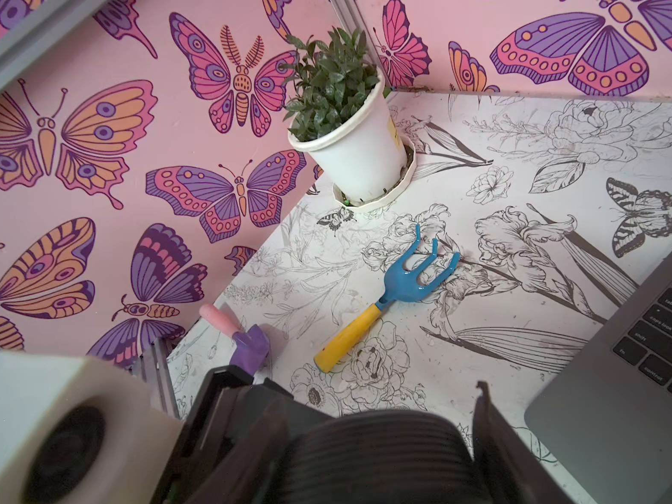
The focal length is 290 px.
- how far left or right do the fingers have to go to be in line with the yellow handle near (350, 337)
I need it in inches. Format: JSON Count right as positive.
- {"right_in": -1.5}
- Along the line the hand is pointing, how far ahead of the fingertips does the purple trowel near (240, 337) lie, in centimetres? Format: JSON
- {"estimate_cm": 29.3}
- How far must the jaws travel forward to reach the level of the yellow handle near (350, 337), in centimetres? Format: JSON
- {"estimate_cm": 21.7}
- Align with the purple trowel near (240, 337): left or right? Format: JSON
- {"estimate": "left"}
